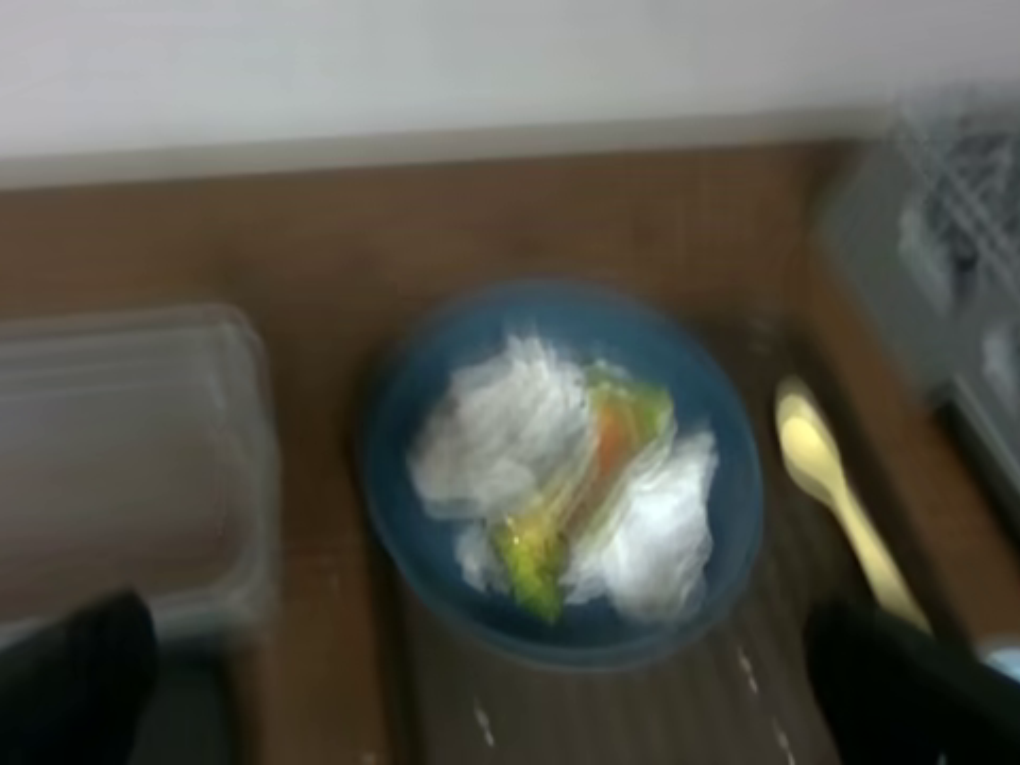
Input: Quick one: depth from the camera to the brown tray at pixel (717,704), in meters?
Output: 0.339 meters
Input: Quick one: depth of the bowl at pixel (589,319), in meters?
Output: 0.399 meters
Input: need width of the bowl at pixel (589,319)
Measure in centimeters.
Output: 20.1 centimeters
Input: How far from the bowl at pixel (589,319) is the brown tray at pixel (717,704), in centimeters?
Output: 21.1 centimeters
